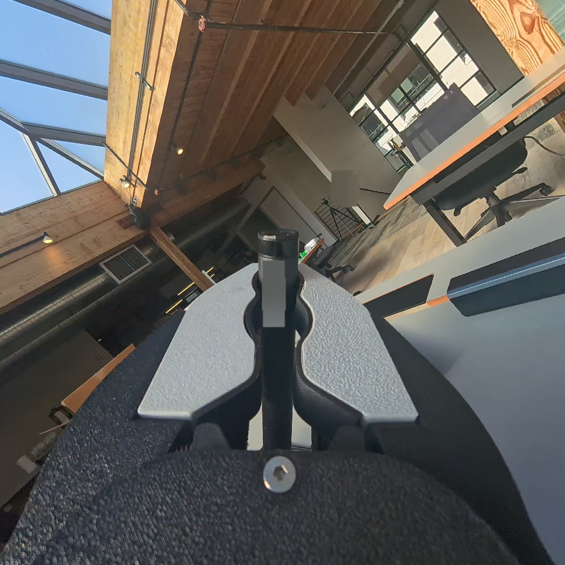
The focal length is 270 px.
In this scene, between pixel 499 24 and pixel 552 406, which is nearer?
pixel 552 406

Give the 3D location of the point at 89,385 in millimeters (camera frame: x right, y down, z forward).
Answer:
(-1415, 759, 1984)

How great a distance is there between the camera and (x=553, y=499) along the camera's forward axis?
0.576 feet

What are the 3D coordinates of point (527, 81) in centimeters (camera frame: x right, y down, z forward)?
(128.3, -105.4, 145.2)

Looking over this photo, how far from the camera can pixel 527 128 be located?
3.989 feet

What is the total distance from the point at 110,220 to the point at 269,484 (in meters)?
5.576

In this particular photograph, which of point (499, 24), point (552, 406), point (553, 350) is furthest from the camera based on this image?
point (499, 24)

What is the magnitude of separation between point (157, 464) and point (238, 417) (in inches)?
0.97

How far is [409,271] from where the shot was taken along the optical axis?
623mm

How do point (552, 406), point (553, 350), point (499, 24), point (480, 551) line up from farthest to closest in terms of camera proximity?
1. point (499, 24)
2. point (553, 350)
3. point (552, 406)
4. point (480, 551)

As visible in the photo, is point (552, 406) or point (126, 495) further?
point (552, 406)

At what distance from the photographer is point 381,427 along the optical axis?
0.061 metres

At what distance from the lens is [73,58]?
3340 millimetres

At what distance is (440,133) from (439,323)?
2191 mm

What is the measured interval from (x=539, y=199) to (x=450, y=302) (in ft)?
6.289

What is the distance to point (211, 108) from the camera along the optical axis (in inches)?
169.20

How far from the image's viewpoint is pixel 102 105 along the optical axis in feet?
12.789

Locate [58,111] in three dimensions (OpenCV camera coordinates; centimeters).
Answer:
(-311.8, -236.2, 377.4)

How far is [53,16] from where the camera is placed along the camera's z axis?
115.43 inches

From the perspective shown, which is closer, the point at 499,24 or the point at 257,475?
the point at 257,475

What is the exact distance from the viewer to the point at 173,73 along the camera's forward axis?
117.91 inches

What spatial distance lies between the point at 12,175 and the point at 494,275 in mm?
5680

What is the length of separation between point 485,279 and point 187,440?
377 millimetres
